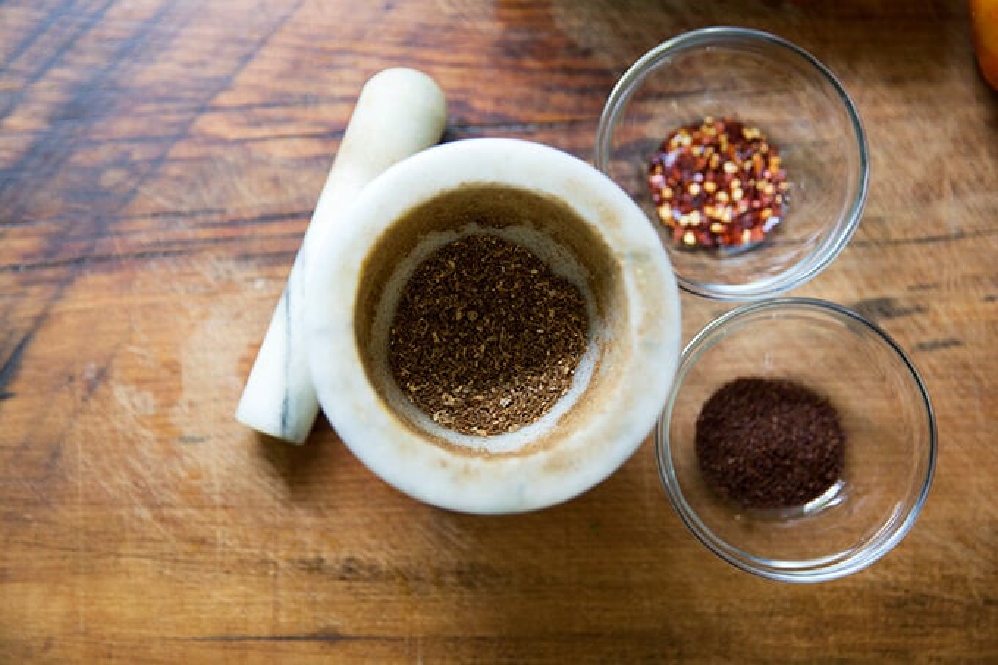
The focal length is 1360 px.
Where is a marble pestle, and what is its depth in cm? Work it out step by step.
Pixel: (357, 162)
Endpoints: (257, 429), (410, 71)
Apparent span = √((410 - 257)² + (429 - 71)²) = 389 px
Actual span ≈ 12.2 cm
Distance = focal length × actual span / apparent span = 1360 × 12.2 / 389 = 42.7 cm
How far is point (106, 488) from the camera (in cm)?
45.5
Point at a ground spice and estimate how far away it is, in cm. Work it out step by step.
Pixel: (486, 336)
Endpoints: (423, 410), (546, 266)
Apparent span = √((546 - 423)² + (410 - 266)²) = 189 px
Actual span ≈ 5.6 cm
Distance = focal length × actual span / apparent span = 1360 × 5.6 / 189 = 40.3 cm
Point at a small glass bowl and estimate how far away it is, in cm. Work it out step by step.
Pixel: (865, 422)
Endpoints: (777, 298), (838, 577)
Apparent span = √((838 - 777)² + (577 - 298)²) = 286 px
Actual span ≈ 9.4 cm
Distance = focal length × actual span / apparent span = 1360 × 9.4 / 286 = 44.7 cm
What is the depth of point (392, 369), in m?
0.400
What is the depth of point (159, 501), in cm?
45.2
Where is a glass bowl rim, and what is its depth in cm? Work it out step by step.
Pixel: (793, 567)
Endpoints: (746, 306), (831, 579)
Apparent span = √((831 - 746)² + (579 - 306)²) = 286 px
Actual span ≈ 9.2 cm
Distance = focal length × actual span / apparent span = 1360 × 9.2 / 286 = 43.7 cm
